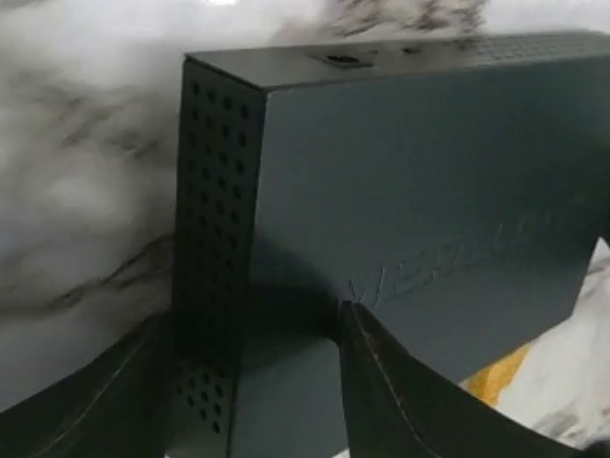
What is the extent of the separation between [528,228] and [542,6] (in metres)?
0.065

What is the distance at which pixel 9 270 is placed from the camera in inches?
4.70

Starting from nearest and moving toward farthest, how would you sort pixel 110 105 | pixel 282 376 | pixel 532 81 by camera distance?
1. pixel 110 105
2. pixel 282 376
3. pixel 532 81

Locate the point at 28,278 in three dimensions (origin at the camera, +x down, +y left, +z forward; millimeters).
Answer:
(9, 50, 123)

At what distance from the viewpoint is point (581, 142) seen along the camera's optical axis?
19.7 centimetres

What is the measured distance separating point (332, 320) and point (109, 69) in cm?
6.8

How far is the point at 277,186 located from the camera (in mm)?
118

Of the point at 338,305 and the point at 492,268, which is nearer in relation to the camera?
the point at 338,305

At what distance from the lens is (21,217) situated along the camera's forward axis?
0.117 m

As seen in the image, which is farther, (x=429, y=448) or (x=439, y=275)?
(x=439, y=275)

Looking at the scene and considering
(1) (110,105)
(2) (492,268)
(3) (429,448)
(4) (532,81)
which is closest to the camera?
(3) (429,448)

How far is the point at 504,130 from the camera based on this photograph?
0.538 feet

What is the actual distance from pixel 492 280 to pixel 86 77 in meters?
0.125

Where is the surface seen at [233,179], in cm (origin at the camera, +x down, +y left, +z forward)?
(-0.9, 1.3, 11.9)

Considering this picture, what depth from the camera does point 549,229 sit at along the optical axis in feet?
0.679

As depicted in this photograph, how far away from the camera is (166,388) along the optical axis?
132 millimetres

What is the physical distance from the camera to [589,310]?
34.5cm

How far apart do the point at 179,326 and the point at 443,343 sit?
80 millimetres

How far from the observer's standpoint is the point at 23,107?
0.358 ft

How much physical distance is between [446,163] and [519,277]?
70 mm

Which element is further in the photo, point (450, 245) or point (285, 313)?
point (450, 245)

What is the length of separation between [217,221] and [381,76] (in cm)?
4.0

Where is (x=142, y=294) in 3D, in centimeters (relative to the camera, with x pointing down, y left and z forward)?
(1.4, 3.4, 14.3)
